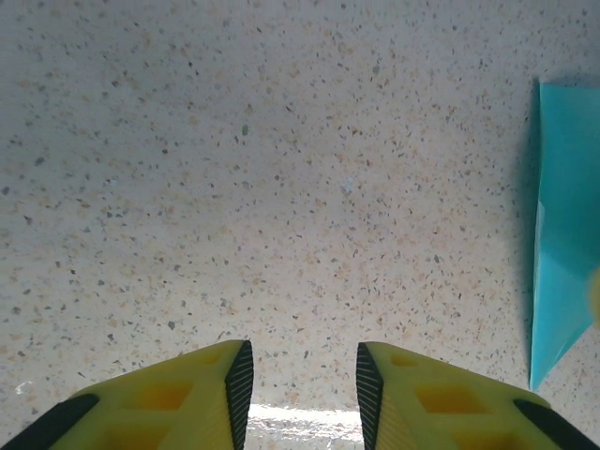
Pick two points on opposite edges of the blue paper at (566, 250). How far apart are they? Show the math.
Physical span: about 18.5 cm
Endpoints: (563, 354), (573, 88)
Span in the image = sqrt((573 - 563)^2 + (354 - 88)^2) = 266 px
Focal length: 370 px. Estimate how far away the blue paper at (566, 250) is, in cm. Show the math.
Distance = focal length * physical span / span in the image = 370 * 18.5 / 266 = 25.7 cm
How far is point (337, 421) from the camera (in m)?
0.206
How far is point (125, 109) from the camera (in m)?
0.174
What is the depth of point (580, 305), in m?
0.254
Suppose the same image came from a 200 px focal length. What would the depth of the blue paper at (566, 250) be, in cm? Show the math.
Distance = focal length * physical span / span in the image = 200 * 18.5 / 266 = 13.9 cm
